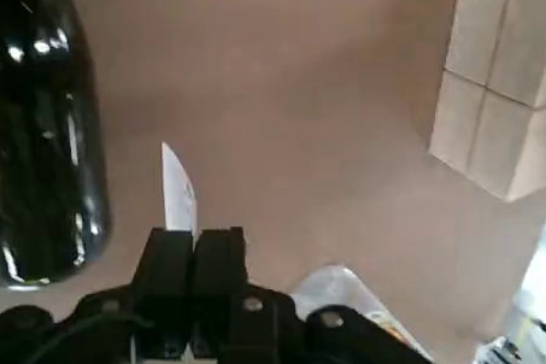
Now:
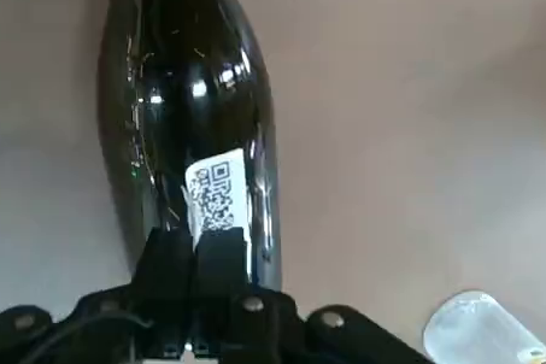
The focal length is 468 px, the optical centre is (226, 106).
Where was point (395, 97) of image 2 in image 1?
[243, 71]
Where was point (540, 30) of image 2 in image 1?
[381, 21]
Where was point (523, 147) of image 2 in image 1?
[373, 130]
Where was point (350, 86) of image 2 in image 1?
[196, 57]
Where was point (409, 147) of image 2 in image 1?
[260, 121]
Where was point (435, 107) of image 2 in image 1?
[284, 85]
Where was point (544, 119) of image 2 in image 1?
[391, 105]
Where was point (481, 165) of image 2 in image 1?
[333, 144]
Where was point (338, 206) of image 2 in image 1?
[191, 174]
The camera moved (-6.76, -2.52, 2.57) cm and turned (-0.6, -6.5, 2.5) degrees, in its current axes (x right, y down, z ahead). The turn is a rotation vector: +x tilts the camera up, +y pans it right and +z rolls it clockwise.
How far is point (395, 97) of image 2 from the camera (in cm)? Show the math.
In image 1: (243, 71)
Lens distortion: small
Corrected for the turn = (243, 71) rotated by (0.6, 6.5, -2.5) degrees = (295, 64)
Disparity in x = 295 - 395 = -100 px
Pixels from centre = 295 - 226 = 69 px
Depth = (focal length × move right - pixels from centre × move ahead) / disparity = (468 × (-6.76) - 69 × 2.57) / (-100) = (-3163.68 - 177.33) / (-100) = -3341.01 / (-100) = 33.4 cm
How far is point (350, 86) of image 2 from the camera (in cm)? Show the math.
In image 1: (196, 57)
Lens distortion: small
Corrected for the turn = (196, 57) rotated by (0.6, 6.5, -2.5) degrees = (247, 52)
Disparity in x = 247 - 350 = -103 px
Pixels from centre = 247 - 226 = 21 px
Depth = (focal length × move right - pixels from centre × move ahead) / disparity = (468 × (-6.76) - 21 × 2.57) / (-103) = (-3163.68 - 53.97) / (-103) = -3217.65 / (-103) = 31.2 cm
